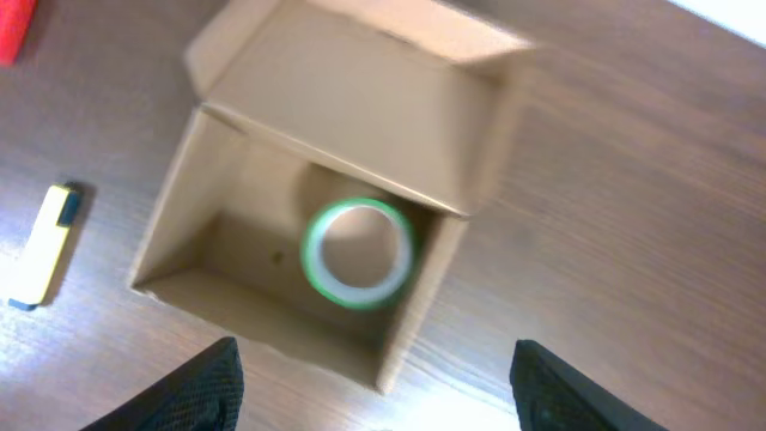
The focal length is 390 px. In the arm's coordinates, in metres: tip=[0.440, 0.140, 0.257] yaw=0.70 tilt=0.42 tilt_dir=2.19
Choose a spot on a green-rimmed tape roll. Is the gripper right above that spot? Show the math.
Green-rimmed tape roll: at (363, 298)
Spot straight below the gripper: (370, 247)
Offset right in the image ~ -0.006 m
Offset up in the image ~ -0.042 m
Image right, in the arm's axes = (cos(yaw), sin(yaw)) = (cos(0.70), sin(0.70)) = (0.765, 0.644)
Image up, in the arm's axes = (-sin(yaw), cos(yaw)) = (-0.644, 0.765)
Move = offset right * image right + offset up * image up = -0.006 * (0.765, 0.644) + (-0.042) * (-0.644, 0.765) = (0.022, -0.036) m
Target = tip + move = (0.440, 0.140) + (0.022, -0.036) = (0.462, 0.104) m
Length of the move = sqrt(0.022**2 + (-0.036)**2) = 0.042 m
Lined up (within 0.02 m)? 0.042 >= 0.02, so no
